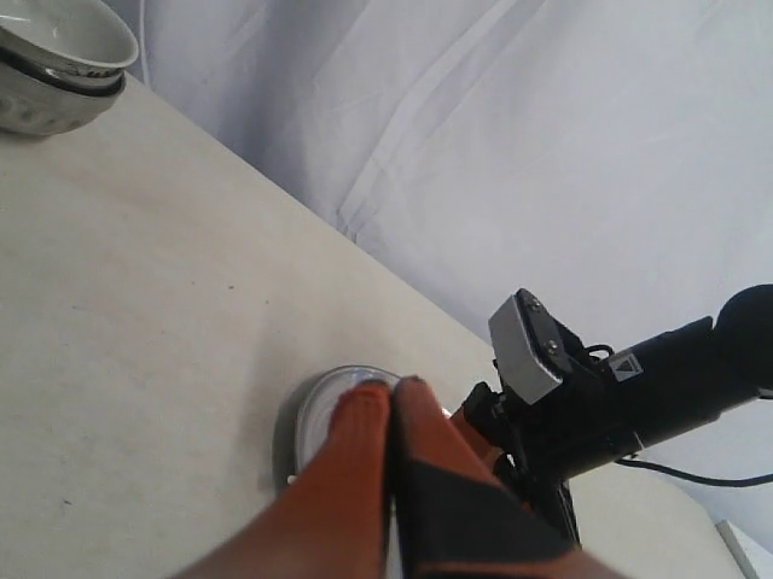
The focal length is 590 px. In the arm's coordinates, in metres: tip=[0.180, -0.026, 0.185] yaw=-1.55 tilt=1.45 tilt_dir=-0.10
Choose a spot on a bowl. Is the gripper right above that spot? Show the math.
Bowl: at (60, 54)
Going straight down, the gripper lands: below the picture
Gap right in the picture ≈ -0.151 m
Gap up in the picture ≈ 0.291 m
Picture right, in the arm's axes = (cos(yaw), sin(yaw)) = (cos(-1.55), sin(-1.55)) = (0.021, -1.000)
Picture up, in the arm's axes = (-sin(yaw), cos(yaw)) = (1.000, 0.021)
Move = gap right × picture right + gap up × picture up = -0.151 × (0.021, -1.000) + 0.291 × (1.000, 0.021) = (0.288, 0.157) m
Goal = tip + move = (0.180, -0.026) + (0.288, 0.157) = (0.468, 0.131) m
Distance to move = √(0.288² + 0.157²) = 0.328 m
Lined up (within 0.02 m)? 0.328 ≥ 0.02, so no
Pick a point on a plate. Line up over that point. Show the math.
Plate: at (317, 411)
Going straight down, the gripper lands: below the picture
Gap right in the picture ≈ 0.122 m
Gap up in the picture ≈ 0.234 m
Picture right, in the arm's axes = (cos(yaw), sin(yaw)) = (cos(-1.55), sin(-1.55)) = (0.021, -1.000)
Picture up, in the arm's axes = (-sin(yaw), cos(yaw)) = (1.000, 0.021)
Move = gap right × picture right + gap up × picture up = 0.122 × (0.021, -1.000) + 0.234 × (1.000, 0.021) = (0.237, -0.117) m
Goal = tip + move = (0.180, -0.026) + (0.237, -0.117) = (0.417, -0.143) m
Distance to move = √(0.237² + (-0.117)²) = 0.264 m
Lined up to begin with (within 0.02 m)? 0.264 ≥ 0.02, so no
